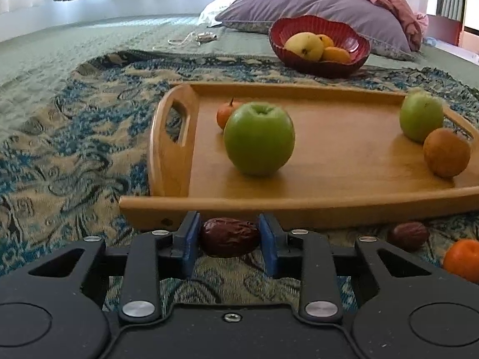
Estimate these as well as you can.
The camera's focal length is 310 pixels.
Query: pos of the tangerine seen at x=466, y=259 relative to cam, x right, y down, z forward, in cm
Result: [15.2, 7.6, 14.8]
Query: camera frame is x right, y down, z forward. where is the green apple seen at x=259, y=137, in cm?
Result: [2.1, -0.4, 23.2]
